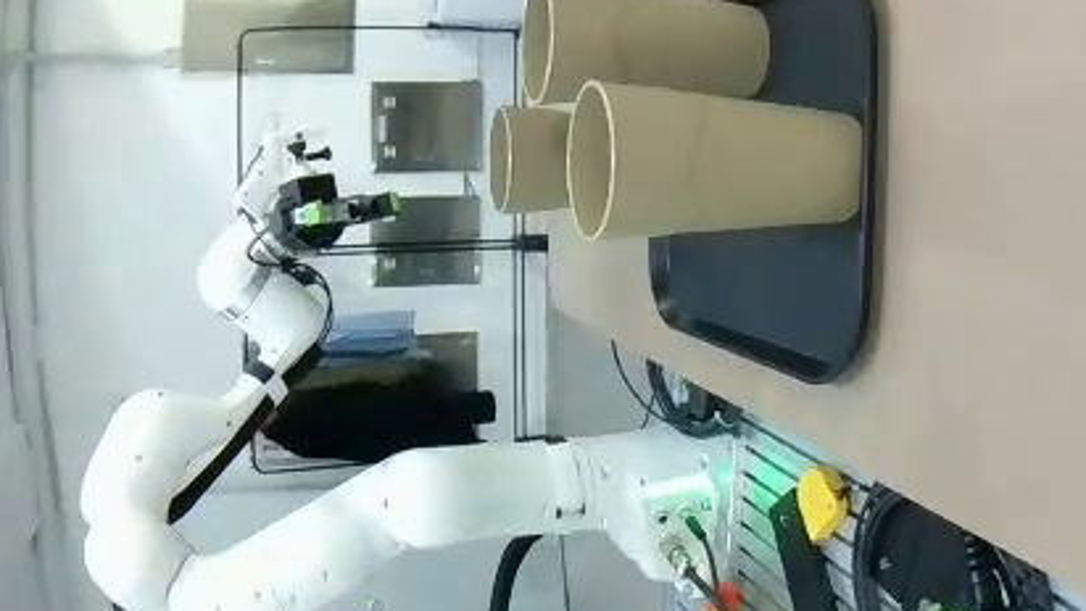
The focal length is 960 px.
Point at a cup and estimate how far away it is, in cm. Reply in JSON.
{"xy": [589, 32], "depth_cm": 57.1}
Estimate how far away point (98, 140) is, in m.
3.69
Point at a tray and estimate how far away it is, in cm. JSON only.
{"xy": [776, 296], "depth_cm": 64.5}
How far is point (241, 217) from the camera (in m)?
1.12
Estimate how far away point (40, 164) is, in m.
3.61
